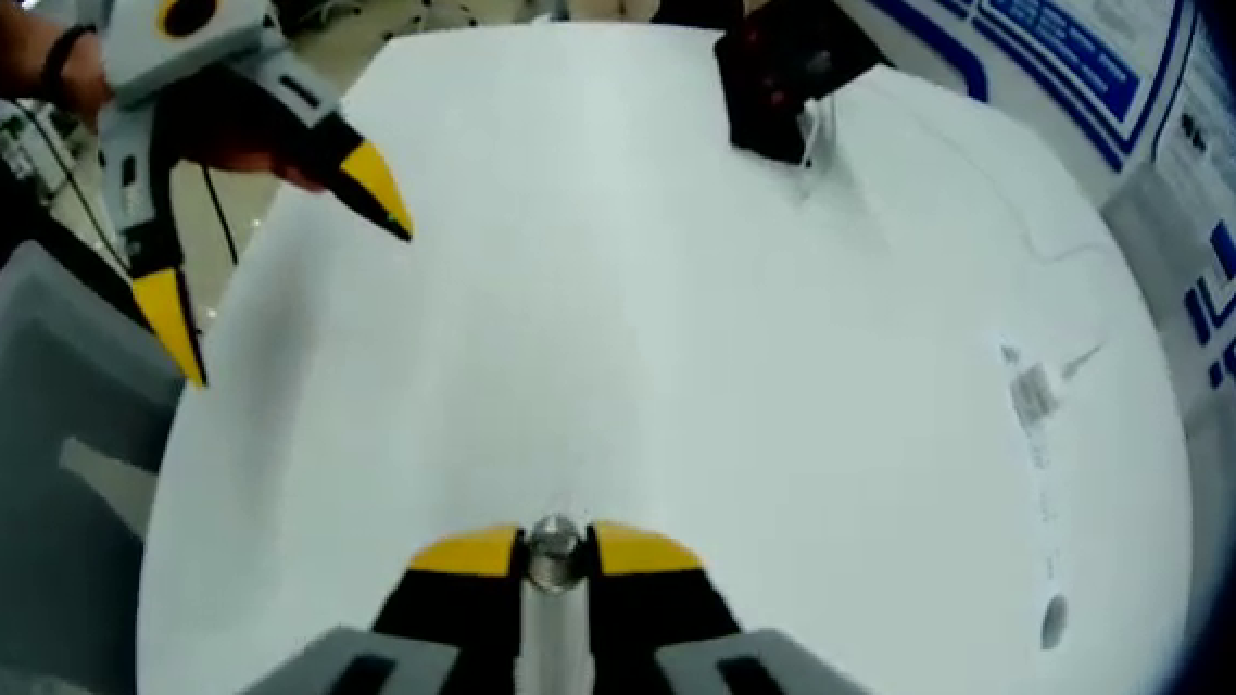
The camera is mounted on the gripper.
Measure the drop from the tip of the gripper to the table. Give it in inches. 2.7
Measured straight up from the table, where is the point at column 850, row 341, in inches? 0.0
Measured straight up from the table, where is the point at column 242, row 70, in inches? 6.0
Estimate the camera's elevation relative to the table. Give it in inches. 8.2
